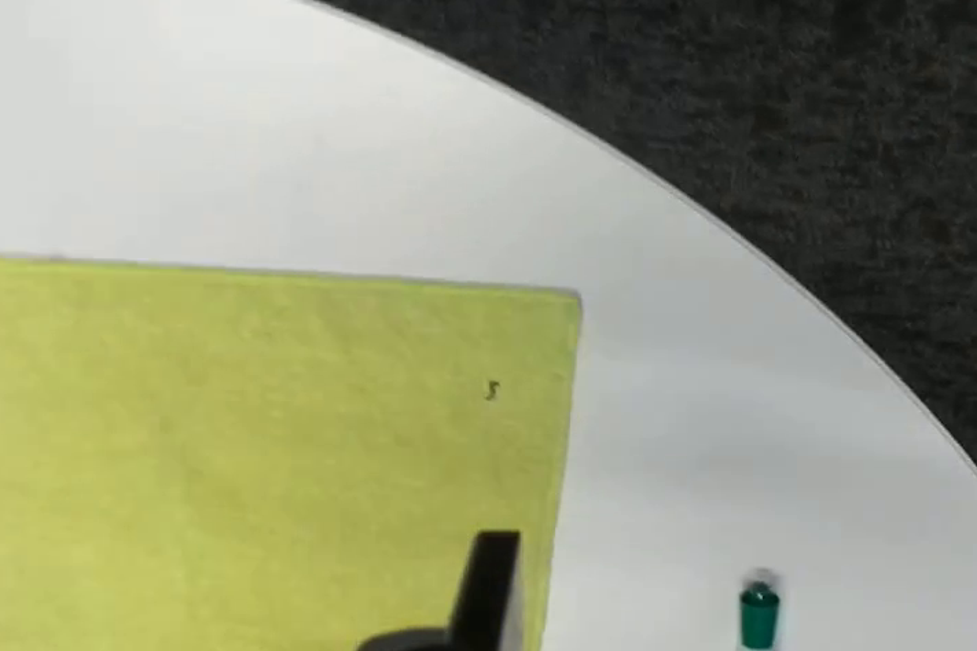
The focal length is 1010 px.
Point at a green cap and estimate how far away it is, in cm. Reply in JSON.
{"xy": [760, 599], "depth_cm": 47.0}
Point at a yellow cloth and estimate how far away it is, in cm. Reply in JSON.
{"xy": [180, 462], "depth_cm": 44.8}
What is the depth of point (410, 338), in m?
0.434
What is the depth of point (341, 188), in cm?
41.5
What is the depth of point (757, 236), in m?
1.220
